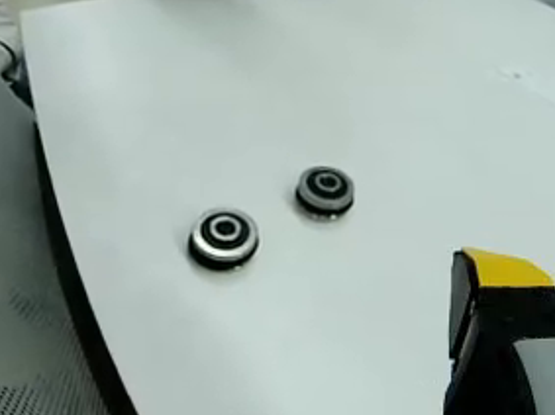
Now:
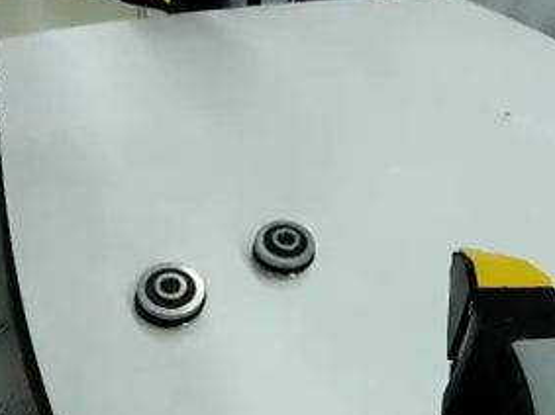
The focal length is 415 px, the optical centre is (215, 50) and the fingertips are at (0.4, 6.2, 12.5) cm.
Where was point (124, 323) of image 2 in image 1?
[180, 269]
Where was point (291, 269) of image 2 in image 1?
[333, 210]
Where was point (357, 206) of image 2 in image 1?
[386, 155]
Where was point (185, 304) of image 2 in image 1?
[239, 246]
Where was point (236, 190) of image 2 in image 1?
[268, 141]
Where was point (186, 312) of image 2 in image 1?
[240, 253]
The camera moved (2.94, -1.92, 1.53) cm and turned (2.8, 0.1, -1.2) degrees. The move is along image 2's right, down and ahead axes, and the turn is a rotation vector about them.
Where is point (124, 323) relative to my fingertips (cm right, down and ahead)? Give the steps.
In image 1: (180, 269)
Lens distortion: too large to triangulate
Depth ≈ 20.8 cm
Right of the camera ≈ -5.5 cm
Down from the camera ≈ 16.6 cm
Offset = (right, down, depth) − fingertips = (-5.5, 16.6, 20.8) − (0.4, 6.2, 12.5) = (-5.9, 10.4, 8.3) cm
Would closing now pinch that exact spot? no
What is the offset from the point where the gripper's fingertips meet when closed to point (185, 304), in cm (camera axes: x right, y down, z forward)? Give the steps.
In image 1: (239, 246)
Lens distortion: too large to triangulate
Depth ≈ 21.0 cm
Right of the camera ≈ -1.8 cm
Down from the camera ≈ 14.8 cm
Offset = (right, down, depth) − fingertips = (-1.8, 14.8, 21.0) − (0.4, 6.2, 12.5) = (-2.2, 8.6, 8.5) cm
Would closing now pinch that exact spot? no
